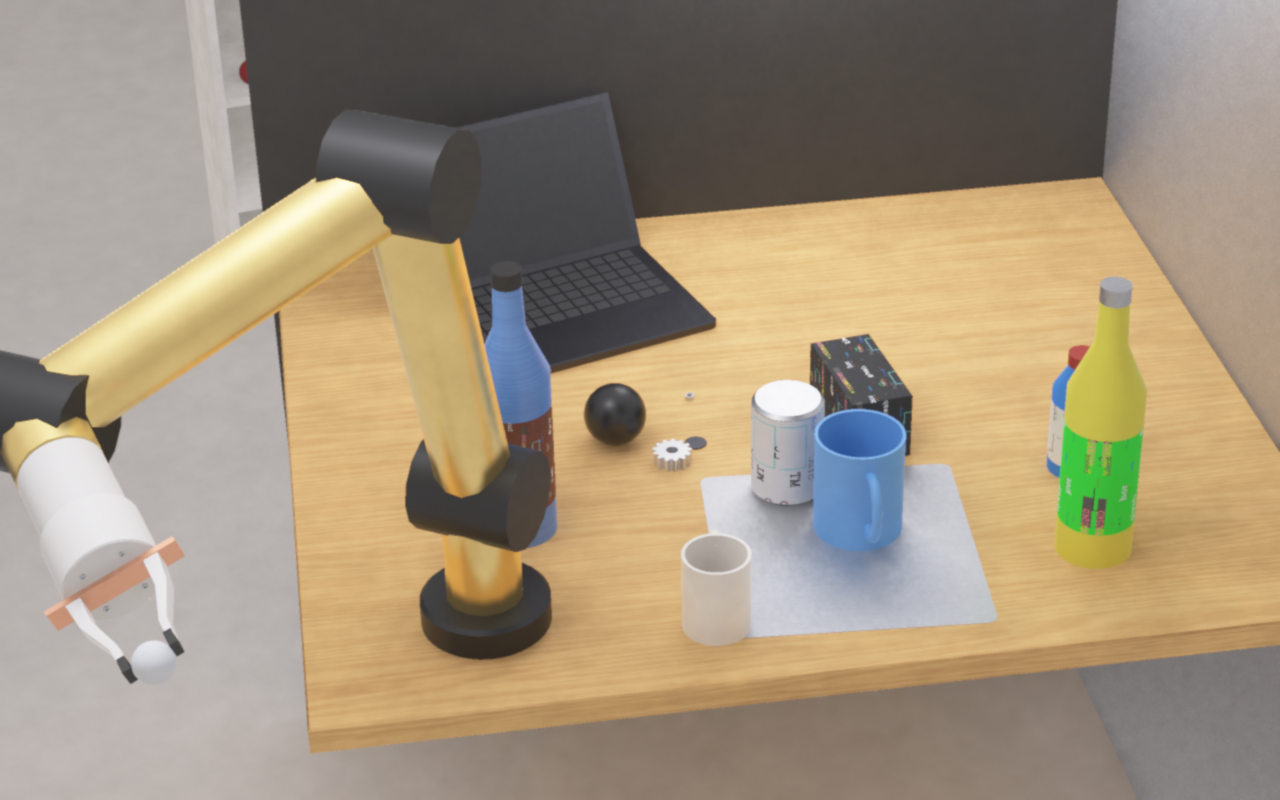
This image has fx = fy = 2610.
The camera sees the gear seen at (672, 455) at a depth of 273 cm.
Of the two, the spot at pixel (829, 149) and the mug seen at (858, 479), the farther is the spot at pixel (829, 149).
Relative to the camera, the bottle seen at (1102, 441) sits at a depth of 249 cm.
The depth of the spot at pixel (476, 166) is 216 cm.
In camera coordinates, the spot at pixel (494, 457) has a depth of 237 cm.
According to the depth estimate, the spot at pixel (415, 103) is 307 cm from the camera.
